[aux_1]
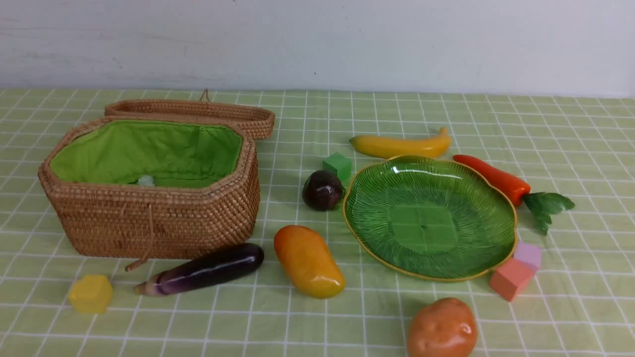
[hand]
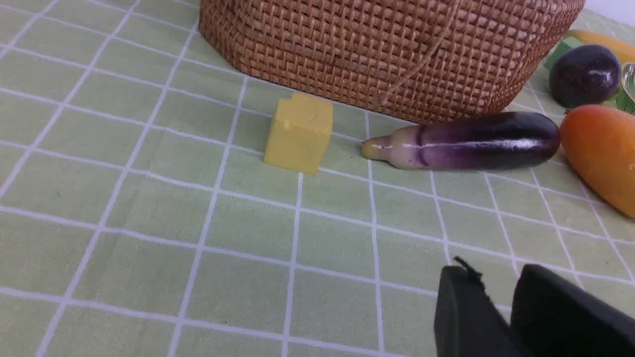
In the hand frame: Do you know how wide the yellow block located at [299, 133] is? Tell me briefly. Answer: It measures about 3.5 centimetres.
